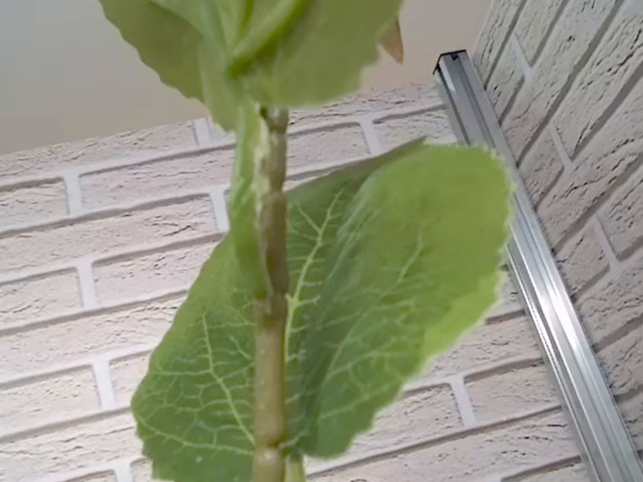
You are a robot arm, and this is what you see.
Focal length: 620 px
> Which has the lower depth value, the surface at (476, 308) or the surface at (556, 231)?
the surface at (476, 308)
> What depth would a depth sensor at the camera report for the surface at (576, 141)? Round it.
57 cm
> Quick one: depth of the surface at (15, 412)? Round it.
52 cm
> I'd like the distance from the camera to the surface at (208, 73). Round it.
9 cm
